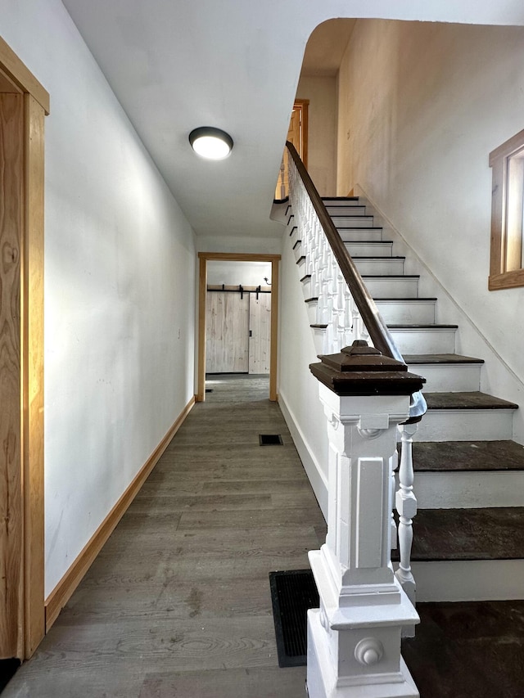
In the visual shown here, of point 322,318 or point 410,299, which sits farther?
point 410,299

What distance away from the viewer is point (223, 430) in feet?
11.4

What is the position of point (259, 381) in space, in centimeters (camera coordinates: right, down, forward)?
(-5, 62, 634)

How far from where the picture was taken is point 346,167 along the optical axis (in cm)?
476

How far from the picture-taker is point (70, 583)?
1.37 meters

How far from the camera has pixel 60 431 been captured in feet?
4.32

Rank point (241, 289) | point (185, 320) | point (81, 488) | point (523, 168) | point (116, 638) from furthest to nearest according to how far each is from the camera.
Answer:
1. point (241, 289)
2. point (185, 320)
3. point (523, 168)
4. point (81, 488)
5. point (116, 638)

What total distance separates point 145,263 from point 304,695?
7.72 ft

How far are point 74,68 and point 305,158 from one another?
4.38 metres

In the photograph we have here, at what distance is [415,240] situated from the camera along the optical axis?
2.77 metres

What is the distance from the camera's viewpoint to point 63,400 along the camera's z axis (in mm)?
1331

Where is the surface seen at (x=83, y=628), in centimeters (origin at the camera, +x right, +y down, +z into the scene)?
(-66, 104, 123)

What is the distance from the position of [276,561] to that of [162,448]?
1560 millimetres

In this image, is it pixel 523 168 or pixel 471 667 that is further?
pixel 523 168

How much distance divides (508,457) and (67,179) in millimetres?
2231

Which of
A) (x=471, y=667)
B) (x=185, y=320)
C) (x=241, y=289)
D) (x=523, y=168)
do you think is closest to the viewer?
(x=471, y=667)

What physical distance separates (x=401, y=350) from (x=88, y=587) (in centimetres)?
211

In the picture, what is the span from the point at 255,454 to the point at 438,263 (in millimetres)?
2085

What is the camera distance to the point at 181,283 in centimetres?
367

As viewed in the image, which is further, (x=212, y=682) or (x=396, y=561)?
(x=396, y=561)

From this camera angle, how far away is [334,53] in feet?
16.5

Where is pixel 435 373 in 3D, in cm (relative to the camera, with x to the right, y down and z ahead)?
(101, 14, 195)

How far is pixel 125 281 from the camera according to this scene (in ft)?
6.58
